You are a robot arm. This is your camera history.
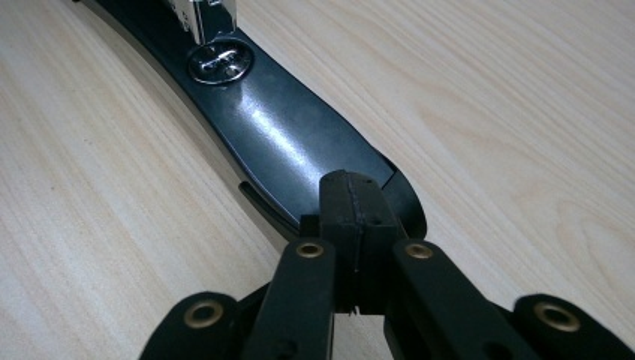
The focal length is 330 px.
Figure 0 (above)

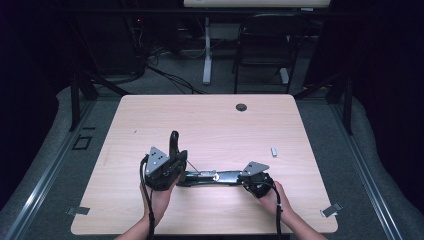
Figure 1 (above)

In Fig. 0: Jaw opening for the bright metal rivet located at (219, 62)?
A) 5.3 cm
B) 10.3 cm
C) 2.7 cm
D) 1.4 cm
C) 2.7 cm
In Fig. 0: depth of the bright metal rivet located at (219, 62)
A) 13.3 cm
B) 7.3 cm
A) 13.3 cm
